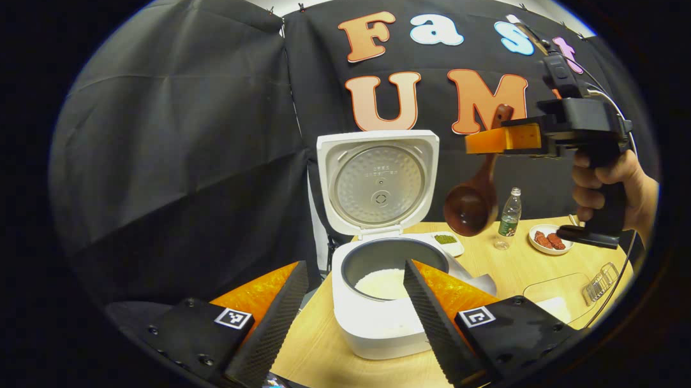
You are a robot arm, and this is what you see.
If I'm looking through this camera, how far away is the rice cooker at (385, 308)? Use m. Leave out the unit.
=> 0.230
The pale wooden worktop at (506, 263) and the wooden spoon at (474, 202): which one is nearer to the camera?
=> wooden spoon
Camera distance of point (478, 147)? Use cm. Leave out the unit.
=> 18.9
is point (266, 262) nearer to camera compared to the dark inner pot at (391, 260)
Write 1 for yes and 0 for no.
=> 0
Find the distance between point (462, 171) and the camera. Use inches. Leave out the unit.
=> 29.2
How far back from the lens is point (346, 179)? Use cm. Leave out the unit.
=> 38.5
